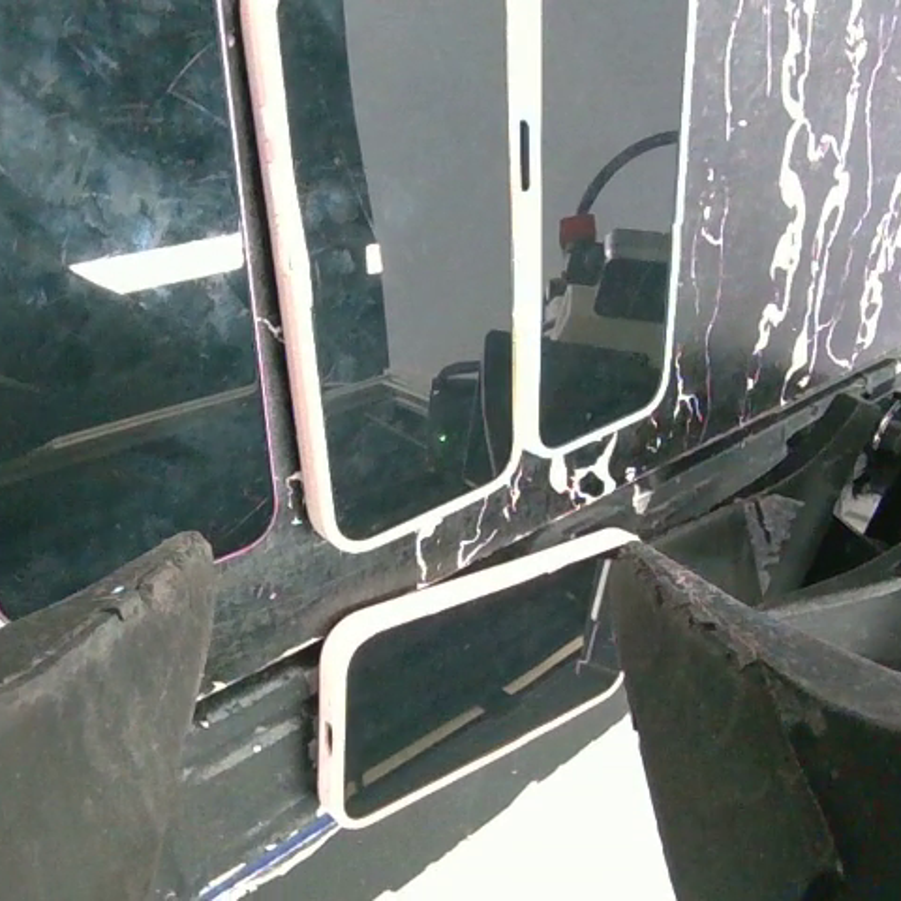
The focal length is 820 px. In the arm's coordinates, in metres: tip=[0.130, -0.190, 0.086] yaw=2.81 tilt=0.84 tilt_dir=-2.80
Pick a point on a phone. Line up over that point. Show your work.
Phone: pixel (395, 117)
Spot straight below the gripper: (227, 448)
Gap right in the picture ≈ 0.050 m
Gap up in the picture ≈ 0.074 m
Picture right, in the arm's axes = (cos(yaw), sin(yaw)) = (cos(2.81), sin(2.81)) = (-0.946, 0.326)
Picture up, in the arm's axes = (-sin(yaw), cos(yaw)) = (-0.326, -0.946)
Move = gap right × picture right + gap up × picture up = 0.050 × (-0.946, 0.326) + 0.074 × (-0.326, -0.946) = (-0.071, -0.054) m
New position = tip + move = (0.130, -0.190) + (-0.071, -0.054) = (0.059, -0.244) m
Distance to move = √((-0.071)² + (-0.054)²) = 0.089 m
Lined up already (within 0.02 m)? 0.089 ≥ 0.02, so no
